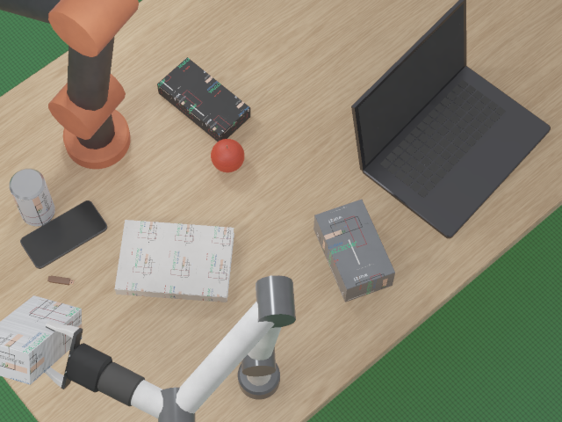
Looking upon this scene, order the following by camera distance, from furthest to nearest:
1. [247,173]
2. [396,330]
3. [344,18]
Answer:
[344,18]
[247,173]
[396,330]

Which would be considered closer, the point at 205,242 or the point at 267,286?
the point at 267,286

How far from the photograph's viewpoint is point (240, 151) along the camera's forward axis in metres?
2.328

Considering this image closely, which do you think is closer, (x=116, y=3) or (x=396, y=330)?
(x=116, y=3)

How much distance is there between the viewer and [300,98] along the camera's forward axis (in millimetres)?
2441

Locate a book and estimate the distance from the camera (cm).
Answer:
[175, 261], 225.4 cm

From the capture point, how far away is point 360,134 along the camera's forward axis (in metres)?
2.263

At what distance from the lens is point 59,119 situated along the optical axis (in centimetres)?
226.1

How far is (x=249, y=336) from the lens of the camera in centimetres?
183.2

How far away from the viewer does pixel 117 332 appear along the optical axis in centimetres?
221.9

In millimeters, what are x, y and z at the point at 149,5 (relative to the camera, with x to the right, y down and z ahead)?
(-278, -434, 2541)

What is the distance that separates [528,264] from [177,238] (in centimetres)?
117.0

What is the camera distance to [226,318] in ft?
7.323

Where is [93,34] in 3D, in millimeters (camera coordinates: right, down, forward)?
(-293, -275, 1877)

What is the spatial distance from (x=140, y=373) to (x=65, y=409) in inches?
5.79

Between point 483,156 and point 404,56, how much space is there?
28.1 centimetres

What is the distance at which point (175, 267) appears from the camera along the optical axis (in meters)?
2.248

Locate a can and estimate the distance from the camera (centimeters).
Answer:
(32, 197), 220.7 centimeters

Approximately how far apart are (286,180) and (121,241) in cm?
34.3
